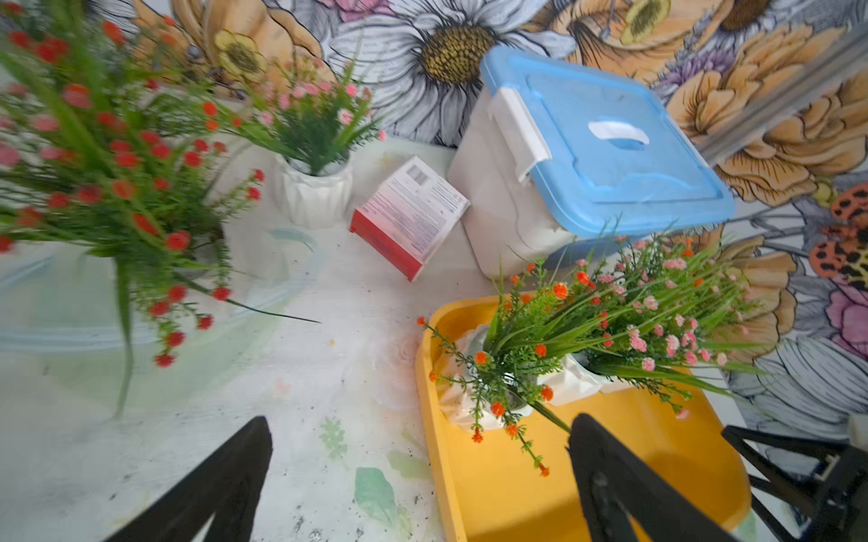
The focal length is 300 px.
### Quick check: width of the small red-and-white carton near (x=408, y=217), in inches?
about 4.0 inches

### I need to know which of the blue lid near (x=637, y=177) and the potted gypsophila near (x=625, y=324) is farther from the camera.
the blue lid

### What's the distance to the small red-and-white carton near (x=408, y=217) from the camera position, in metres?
about 0.376 metres

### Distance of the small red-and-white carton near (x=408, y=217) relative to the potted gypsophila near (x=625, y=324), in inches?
about 9.7 inches

